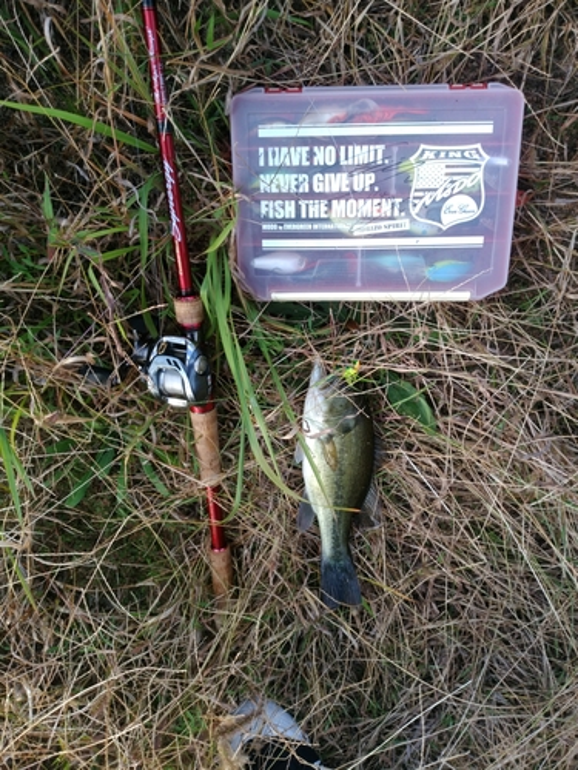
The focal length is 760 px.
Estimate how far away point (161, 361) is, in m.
0.640
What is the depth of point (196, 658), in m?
0.743
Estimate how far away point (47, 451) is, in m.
0.707
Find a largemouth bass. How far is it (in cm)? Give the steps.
Location: (336, 478)
Edge pixels: (318, 361), (336, 604)
Span in the image = √((336 - 318)² + (604 - 361)²) = 244 px
Physical span ≈ 21.8 cm
Distance from the camera = focal length × physical span / span in the image = 760 × 21.8 / 244 = 67.9 cm
